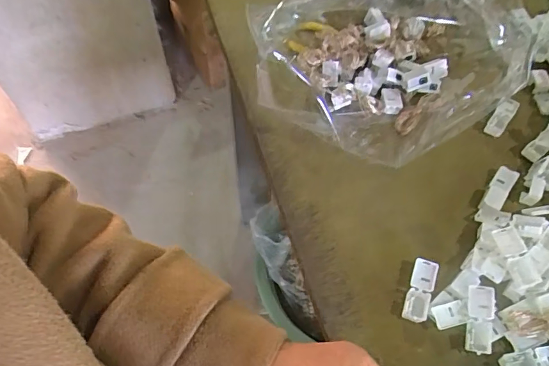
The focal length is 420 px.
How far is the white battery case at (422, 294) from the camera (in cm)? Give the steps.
Opposite edges: (428, 260), (412, 322)
Real size ≈ 5.6 cm
Size in the image = √((428 - 412)² + (322 - 260)²) = 64 px
Depth = focal length × real size / size in the image = 420 × 5.6 / 64 = 36.8 cm
